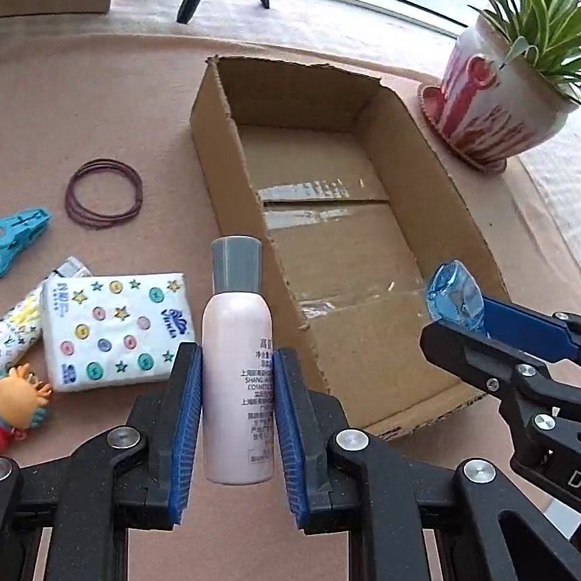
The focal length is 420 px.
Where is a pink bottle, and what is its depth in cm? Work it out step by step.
Pixel: (236, 382)
Edge pixels: (203, 360), (270, 359)
Span in the image = √((270 − 203)² + (360 − 359)²) = 67 px
True span ≈ 1.8 cm
Distance from the camera = focal length × true span ÷ span in the image = 420 × 1.8 ÷ 67 = 11.3 cm
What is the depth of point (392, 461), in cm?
7.0
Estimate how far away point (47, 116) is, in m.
0.28
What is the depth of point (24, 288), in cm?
21.4
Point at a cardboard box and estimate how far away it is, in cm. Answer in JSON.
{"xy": [213, 160], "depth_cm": 27.3}
